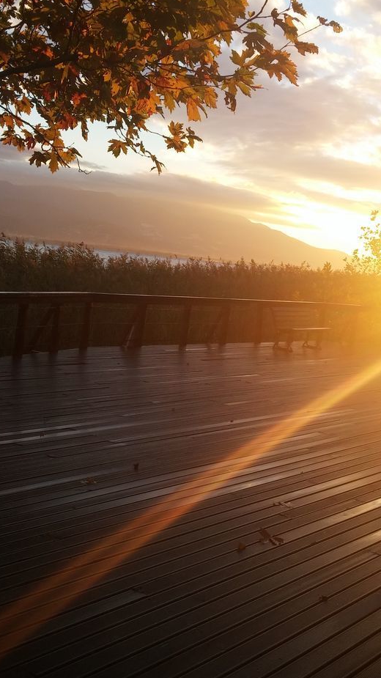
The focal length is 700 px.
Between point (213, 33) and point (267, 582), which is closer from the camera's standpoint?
point (267, 582)

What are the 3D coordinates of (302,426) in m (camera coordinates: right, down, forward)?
(1.07, 0.84, 6.68)

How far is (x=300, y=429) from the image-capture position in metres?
6.51

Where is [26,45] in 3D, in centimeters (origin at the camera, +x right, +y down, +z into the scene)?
(-103, -184, 442)

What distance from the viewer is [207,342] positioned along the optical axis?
12700mm

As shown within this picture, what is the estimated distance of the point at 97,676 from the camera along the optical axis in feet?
7.66

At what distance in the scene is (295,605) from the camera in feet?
9.65

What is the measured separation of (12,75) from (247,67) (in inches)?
65.8

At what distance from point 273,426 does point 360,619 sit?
12.1 feet

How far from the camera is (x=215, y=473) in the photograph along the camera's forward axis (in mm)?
4845

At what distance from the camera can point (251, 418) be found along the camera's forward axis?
6.82 m

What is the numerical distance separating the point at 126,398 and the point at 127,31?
4065mm

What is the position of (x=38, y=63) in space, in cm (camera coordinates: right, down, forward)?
(-89, -162, 412)

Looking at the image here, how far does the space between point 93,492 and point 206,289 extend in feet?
46.0

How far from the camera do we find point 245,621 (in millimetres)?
2770

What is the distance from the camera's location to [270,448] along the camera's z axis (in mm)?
5699

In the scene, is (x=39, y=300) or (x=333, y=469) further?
(x=39, y=300)

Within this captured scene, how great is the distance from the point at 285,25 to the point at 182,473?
2859 mm

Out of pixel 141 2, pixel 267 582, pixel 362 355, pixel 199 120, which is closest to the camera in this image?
pixel 267 582

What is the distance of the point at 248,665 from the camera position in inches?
97.0

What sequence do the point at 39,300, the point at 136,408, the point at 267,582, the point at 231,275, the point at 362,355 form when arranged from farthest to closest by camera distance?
the point at 231,275, the point at 362,355, the point at 39,300, the point at 136,408, the point at 267,582

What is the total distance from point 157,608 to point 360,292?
20.7 m

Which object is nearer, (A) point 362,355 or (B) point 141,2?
(B) point 141,2
